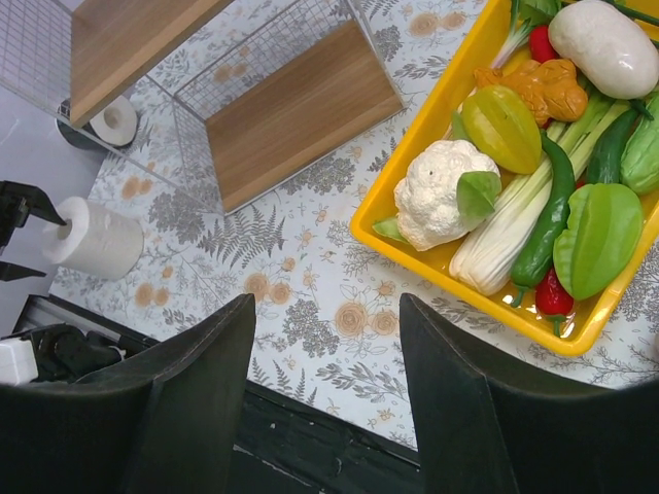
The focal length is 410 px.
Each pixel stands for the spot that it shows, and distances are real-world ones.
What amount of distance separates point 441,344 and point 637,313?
0.362 m

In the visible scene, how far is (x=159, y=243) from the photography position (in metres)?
0.657

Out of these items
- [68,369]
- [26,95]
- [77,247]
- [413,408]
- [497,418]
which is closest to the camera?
[497,418]

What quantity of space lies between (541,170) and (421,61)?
0.241m

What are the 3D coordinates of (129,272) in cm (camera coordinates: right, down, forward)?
(-33.3, 3.4, 66.8)

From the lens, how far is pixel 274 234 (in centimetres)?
55.8

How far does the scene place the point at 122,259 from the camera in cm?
64.6

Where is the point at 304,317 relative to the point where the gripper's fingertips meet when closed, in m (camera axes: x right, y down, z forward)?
(-0.030, 0.062, 0.351)

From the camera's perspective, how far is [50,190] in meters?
0.758

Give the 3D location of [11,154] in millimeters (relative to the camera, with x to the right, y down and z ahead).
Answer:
(-555, -169, 697)

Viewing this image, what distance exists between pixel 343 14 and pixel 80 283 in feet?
2.095

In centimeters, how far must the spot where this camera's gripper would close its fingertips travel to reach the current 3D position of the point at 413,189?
27.0

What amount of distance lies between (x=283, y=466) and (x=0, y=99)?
0.741m

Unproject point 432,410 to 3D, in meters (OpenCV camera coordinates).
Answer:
(0.026, 0.040, 0.101)

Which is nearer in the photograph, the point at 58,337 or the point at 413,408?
the point at 413,408

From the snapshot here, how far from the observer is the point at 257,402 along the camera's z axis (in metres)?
0.497

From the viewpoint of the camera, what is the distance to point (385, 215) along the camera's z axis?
1.487ft

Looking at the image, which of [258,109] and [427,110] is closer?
[427,110]

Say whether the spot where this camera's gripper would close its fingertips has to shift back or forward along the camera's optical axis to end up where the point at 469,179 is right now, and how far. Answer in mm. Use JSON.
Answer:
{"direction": "forward", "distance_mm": 179}

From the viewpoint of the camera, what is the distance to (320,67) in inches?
23.42

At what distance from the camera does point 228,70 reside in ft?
2.331

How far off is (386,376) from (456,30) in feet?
1.466

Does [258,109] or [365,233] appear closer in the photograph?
[365,233]

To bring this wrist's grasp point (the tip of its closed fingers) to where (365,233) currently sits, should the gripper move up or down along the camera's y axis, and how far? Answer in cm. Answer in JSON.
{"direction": "up", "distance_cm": 3.9}

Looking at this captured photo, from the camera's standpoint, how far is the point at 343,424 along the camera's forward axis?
44.3 cm

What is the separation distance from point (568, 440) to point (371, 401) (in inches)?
16.18

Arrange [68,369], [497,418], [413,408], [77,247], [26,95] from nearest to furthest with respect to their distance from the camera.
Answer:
1. [497,418]
2. [413,408]
3. [26,95]
4. [68,369]
5. [77,247]
